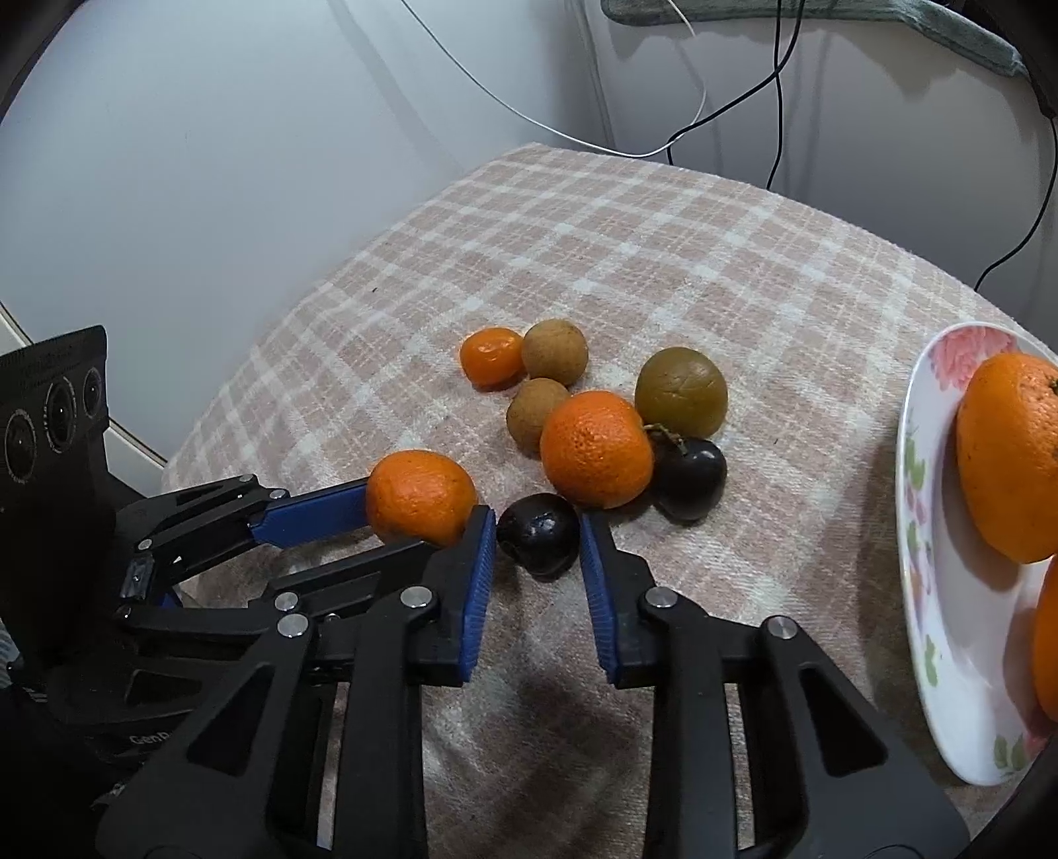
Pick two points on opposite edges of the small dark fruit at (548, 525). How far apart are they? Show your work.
Physical span ≈ 2.4 cm
Edge pixels: (517, 562), (569, 502)
Span in pixels = √((569 − 517)² + (562 − 502)²) = 79 px
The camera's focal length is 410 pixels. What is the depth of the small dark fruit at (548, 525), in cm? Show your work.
Depth = focal length × physical span / span in pixels = 410 × 2.4 / 79 = 12.5 cm
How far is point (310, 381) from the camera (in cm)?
21.8
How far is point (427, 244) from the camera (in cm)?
27.3
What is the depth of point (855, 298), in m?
0.150
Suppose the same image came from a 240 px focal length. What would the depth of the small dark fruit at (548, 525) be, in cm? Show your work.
Depth = focal length × physical span / span in pixels = 240 × 2.4 / 79 = 7.3 cm
